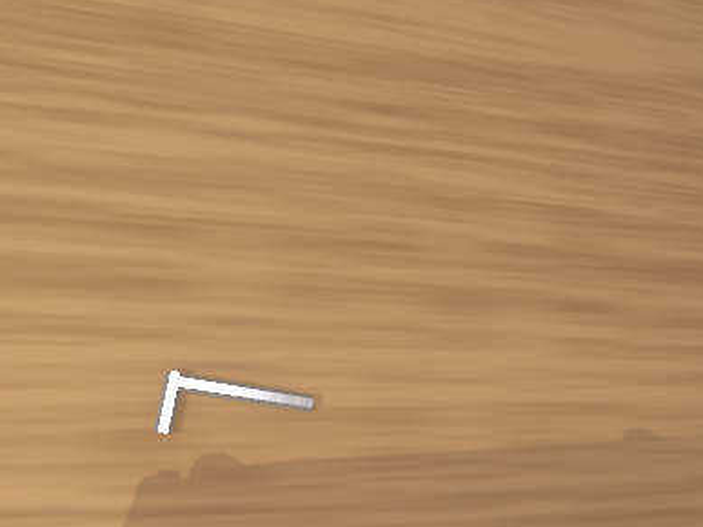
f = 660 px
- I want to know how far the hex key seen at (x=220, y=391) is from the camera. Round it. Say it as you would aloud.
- Twenty centimetres
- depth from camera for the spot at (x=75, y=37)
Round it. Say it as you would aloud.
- Twenty-two centimetres
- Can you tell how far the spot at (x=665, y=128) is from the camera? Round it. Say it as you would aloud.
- Twenty-eight centimetres
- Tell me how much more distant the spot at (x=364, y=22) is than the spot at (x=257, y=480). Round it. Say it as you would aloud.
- Five centimetres
